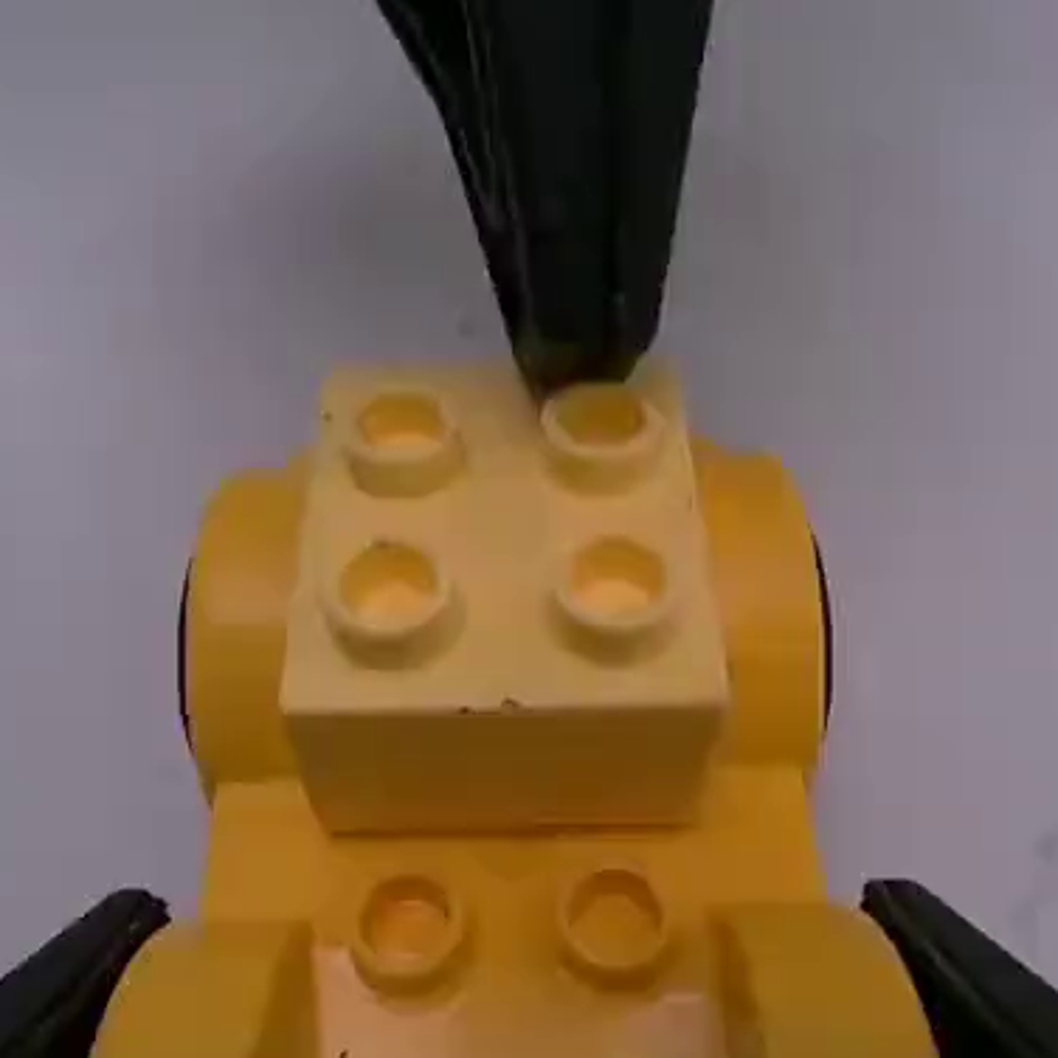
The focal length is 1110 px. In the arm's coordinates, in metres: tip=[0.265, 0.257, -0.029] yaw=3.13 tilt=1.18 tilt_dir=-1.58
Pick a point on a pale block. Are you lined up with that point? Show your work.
Pale block: pixel (505, 679)
Going straight down, the gripper lands at: (523, 952)
Gap right in the image ≈ 0.000 m
Gap up in the image ≈ 0.009 m
Image right, in the arm's axes = (cos(yaw), sin(yaw)) = (cos(3.13), sin(3.13)) = (-1.000, 0.012)
Image up, in the arm's axes = (-sin(yaw), cos(yaw)) = (-0.012, -1.000)
Move = gap right * image right + gap up * image up = 0.000 * (-1.000, 0.012) + 0.009 * (-0.012, -1.000) = (0.000, -0.009) m
Target = tip + move = (0.265, 0.257) + (0.000, -0.009) = (0.265, 0.248) m
Distance to move = sqrt(0.000^2 + (-0.009)^2) = 0.009 m
Lined up (within 0.02 m)? 0.009 < 0.02, so yes
